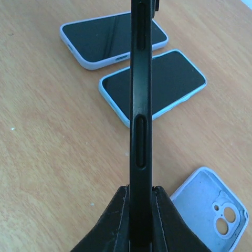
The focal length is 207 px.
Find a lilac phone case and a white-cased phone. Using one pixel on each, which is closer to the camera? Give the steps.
Lilac phone case: at (210, 209), depth ~ 21.9 cm
White-cased phone: at (114, 40), depth ~ 27.9 cm
Compare the depths: 21.9 < 27.9
Closer to the camera: lilac phone case
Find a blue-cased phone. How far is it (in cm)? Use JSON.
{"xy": [169, 83], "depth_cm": 27.5}
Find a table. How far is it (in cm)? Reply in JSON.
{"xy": [35, 158], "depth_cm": 19.2}
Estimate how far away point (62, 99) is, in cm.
22.8
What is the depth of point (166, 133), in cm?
25.1
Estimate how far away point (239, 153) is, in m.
0.27
